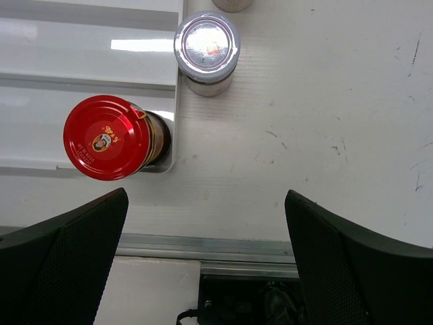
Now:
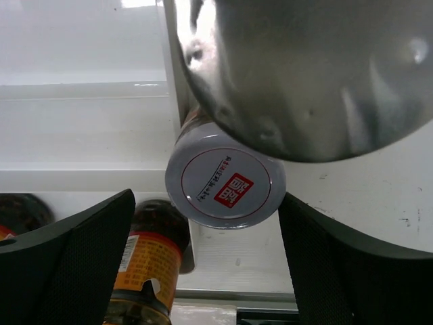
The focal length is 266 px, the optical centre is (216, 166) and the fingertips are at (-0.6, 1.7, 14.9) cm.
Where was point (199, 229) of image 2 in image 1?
[177, 151]
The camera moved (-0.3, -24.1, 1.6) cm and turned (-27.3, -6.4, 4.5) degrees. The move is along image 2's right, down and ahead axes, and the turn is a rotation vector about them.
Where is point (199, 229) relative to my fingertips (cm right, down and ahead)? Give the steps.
Match in image 1: (177, 151)
Lens distortion: small
Without the rotation = (177, 151) rotated by (27.3, 6.4, -4.5) degrees = (197, 13)
Shift in y = 13 - 229 = -216 px
Pixels from centre = 13 - 166 = -153 px
Depth = (focal length * move down - pixels from centre * move ahead) / shift = (266 * (-24.1) - (-153) * 1.6) / (-216) = (-6410.6 - (-244.8)) / (-216) = -6165.8 / (-216) = 28.5 cm
Right of the camera = (x - centre x) * depth / focal length = (199 - 216) * 28.5 / 266 = -1.8 cm
Down from the camera = (y - centre y) * depth / focal length = (229 - 166) * 28.5 / 266 = 6.8 cm
Offset = (right, down, depth) - fingertips = (-1.8, 6.8, 28.5) - (-0.6, 1.7, 14.9) = (-1.2, 5.1, 13.6) cm
If I closed now, would that point be between the fingertips? no
